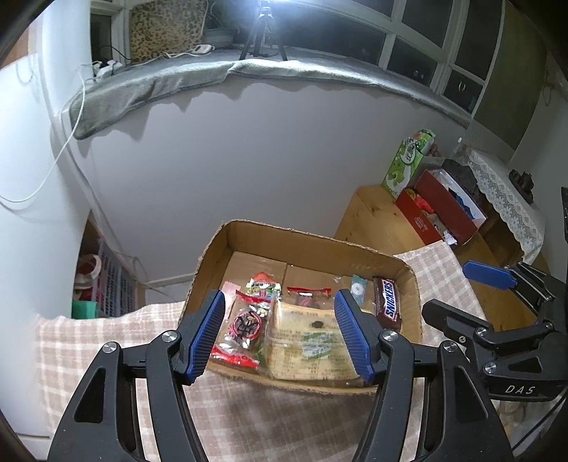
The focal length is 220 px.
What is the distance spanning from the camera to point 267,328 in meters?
0.206

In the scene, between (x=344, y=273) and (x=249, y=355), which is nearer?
(x=249, y=355)

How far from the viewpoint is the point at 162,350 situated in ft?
0.212

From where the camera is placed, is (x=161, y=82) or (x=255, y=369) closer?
(x=255, y=369)

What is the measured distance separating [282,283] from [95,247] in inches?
26.17

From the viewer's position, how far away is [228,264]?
11.41 inches

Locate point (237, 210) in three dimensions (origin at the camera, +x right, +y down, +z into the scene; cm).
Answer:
(-14.5, -8.5, 73.3)

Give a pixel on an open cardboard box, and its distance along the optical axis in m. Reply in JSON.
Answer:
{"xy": [309, 242], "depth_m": 0.270}

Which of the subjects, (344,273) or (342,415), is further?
(344,273)

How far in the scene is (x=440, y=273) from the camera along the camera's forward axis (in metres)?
0.327

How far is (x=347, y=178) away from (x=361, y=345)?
0.783 meters

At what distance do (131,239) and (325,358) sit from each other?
74.6cm

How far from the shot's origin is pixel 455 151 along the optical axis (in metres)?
0.826

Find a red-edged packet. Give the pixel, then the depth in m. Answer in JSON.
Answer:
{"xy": [245, 326], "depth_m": 0.213}

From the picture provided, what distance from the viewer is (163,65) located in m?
0.379

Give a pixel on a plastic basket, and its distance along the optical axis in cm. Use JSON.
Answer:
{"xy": [113, 288], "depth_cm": 59.5}

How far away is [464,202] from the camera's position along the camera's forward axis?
657 mm

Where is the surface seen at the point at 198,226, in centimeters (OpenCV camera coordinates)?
(-28.5, -3.2, 72.7)

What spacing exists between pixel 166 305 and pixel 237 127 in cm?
43.8

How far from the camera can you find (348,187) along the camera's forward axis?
32.44 inches
